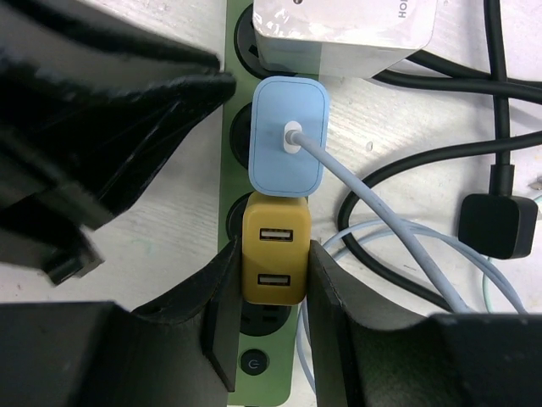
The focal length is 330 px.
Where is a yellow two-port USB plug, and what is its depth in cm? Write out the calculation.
Location: (274, 247)
Opposite edges: (270, 305), (278, 197)
Size in pixels = √((278 − 270)² + (305 − 197)²) = 108 px
Actual size ≈ 4.3 cm
Distance from the camera = focal length × actual size ÷ size in pixels = 330 × 4.3 ÷ 108 = 13.1 cm
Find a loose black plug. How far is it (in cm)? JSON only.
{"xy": [497, 224], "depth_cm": 18.2}
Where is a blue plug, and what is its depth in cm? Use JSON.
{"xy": [288, 135], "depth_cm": 11.7}
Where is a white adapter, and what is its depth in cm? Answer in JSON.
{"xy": [347, 30], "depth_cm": 10.2}
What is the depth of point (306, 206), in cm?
13.0
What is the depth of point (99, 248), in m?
0.199
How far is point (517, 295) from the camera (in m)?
0.202
